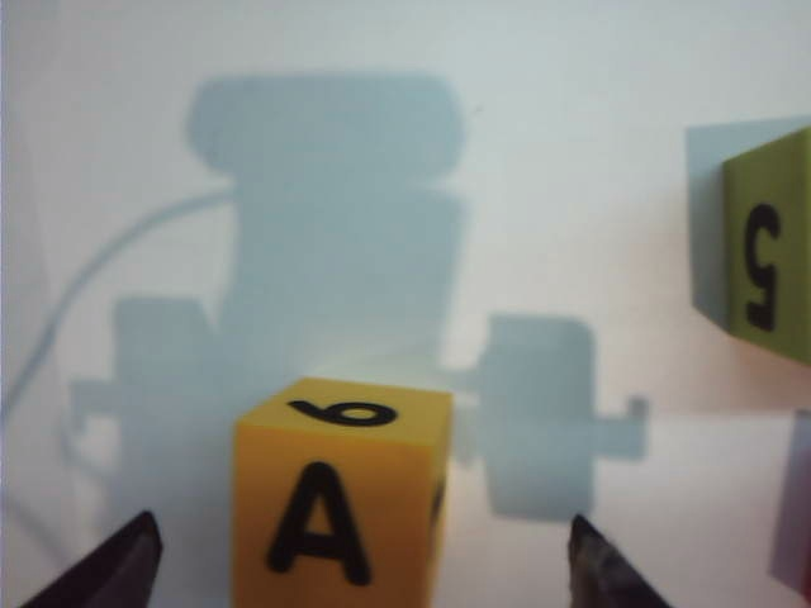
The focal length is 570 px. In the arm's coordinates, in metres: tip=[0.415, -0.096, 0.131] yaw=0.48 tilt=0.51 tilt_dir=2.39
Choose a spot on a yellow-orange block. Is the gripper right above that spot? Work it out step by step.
Yellow-orange block: pixel (338, 461)
Spot straight below the gripper: (408, 461)
Offset right in the picture ≈ -0.017 m
Offset up in the picture ≈ -0.002 m
Picture right, in the arm's axes = (cos(yaw), sin(yaw)) = (cos(0.48), sin(0.48)) = (0.887, 0.462)
Picture up, in the arm's axes = (-sin(yaw), cos(yaw)) = (-0.462, 0.887)
Move = offset right × picture right + offset up × picture up = -0.017 × (0.887, 0.462) + (-0.002) × (-0.462, 0.887) = (-0.014, -0.010) m
Target = tip + move = (0.415, -0.096) + (-0.014, -0.010) = (0.401, -0.106) m
Distance to move = √((-0.014)² + (-0.010)²) = 0.017 m
Lined up (within 0.02 m)? 0.017 < 0.02, so yes
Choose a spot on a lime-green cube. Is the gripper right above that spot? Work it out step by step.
Lime-green cube: pixel (767, 180)
Spot straight below the gripper: (408, 461)
Offset right in the picture ≈ 0.084 m
Offset up in the picture ≈ 0.069 m
Picture right, in the arm's axes = (cos(yaw), sin(yaw)) = (cos(0.48), sin(0.48)) = (0.887, 0.462)
Picture up, in the arm's axes = (-sin(yaw), cos(yaw)) = (-0.462, 0.887)
Move = offset right × picture right + offset up × picture up = 0.084 × (0.887, 0.462) + 0.069 × (-0.462, 0.887) = (0.043, 0.100) m
Target = tip + move = (0.415, -0.096) + (0.043, 0.100) = (0.458, 0.004) m
Distance to move = √(0.043² + 0.100²) = 0.109 m
Lined up (within 0.02 m)? 0.109 ≥ 0.02, so no
